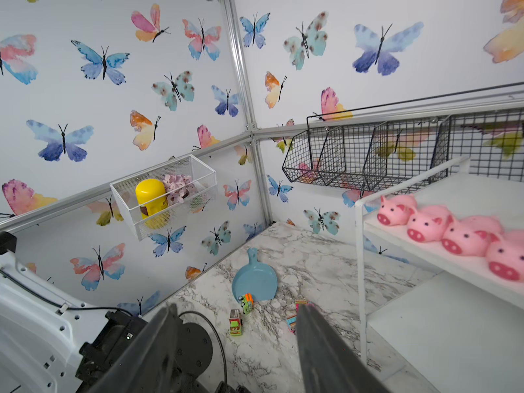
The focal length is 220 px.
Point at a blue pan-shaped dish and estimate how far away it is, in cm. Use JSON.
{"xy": [256, 277], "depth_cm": 72.3}
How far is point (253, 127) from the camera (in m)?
0.908
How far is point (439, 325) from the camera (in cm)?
32.1
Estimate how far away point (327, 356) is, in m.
0.073
